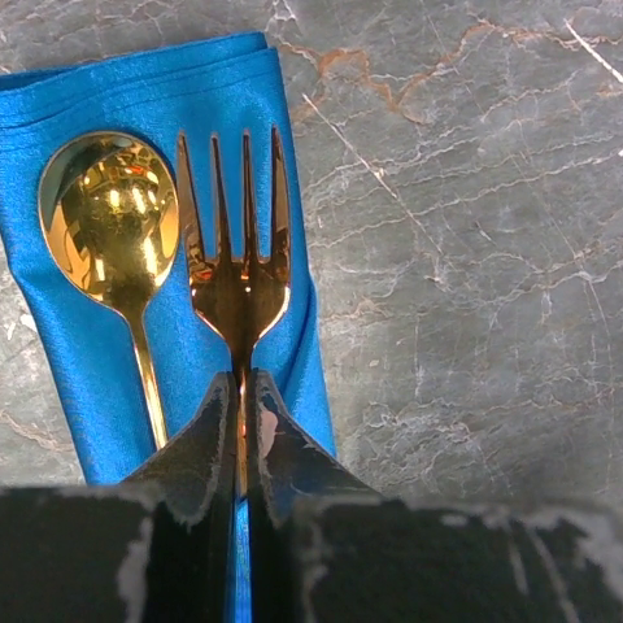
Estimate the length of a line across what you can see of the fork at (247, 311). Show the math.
Actual size ~ 2.2 cm
Endpoints: (197, 314), (284, 309)
Apparent size = sqrt((284 - 197)**2 + (314 - 309)**2) = 87 px
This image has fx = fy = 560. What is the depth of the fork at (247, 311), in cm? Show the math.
Depth = focal length * actual size / apparent size = 560 * 2.2 / 87 = 14.2 cm
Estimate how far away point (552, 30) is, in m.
0.180
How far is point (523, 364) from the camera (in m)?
0.218
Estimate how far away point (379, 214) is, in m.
0.192
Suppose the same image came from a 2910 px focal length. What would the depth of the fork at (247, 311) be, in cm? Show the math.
Depth = focal length * actual size / apparent size = 2910 * 2.2 / 87 = 73.6 cm
